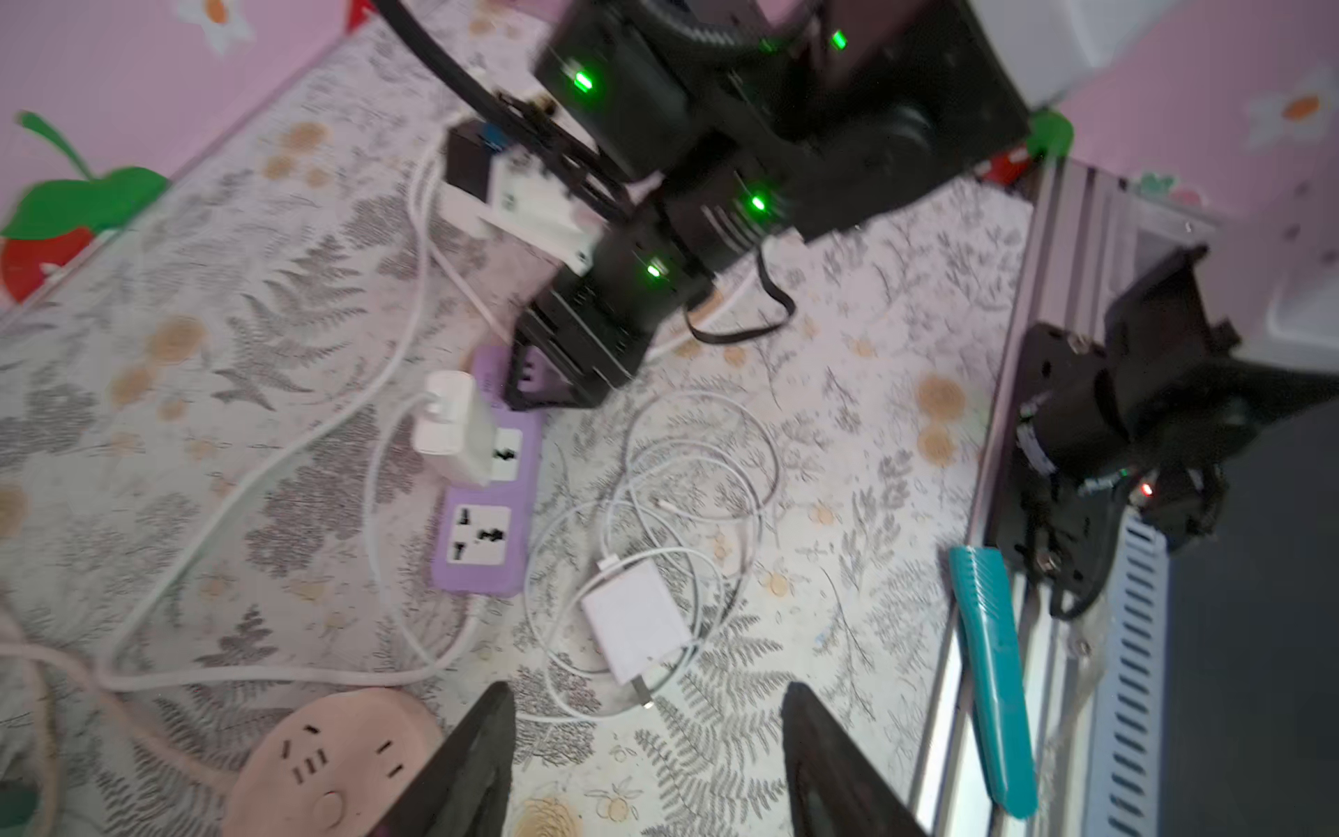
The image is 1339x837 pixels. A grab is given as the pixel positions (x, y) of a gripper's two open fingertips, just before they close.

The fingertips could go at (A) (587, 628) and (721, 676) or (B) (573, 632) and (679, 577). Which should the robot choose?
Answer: B

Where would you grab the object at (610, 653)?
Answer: [[581, 650], [681, 579]]

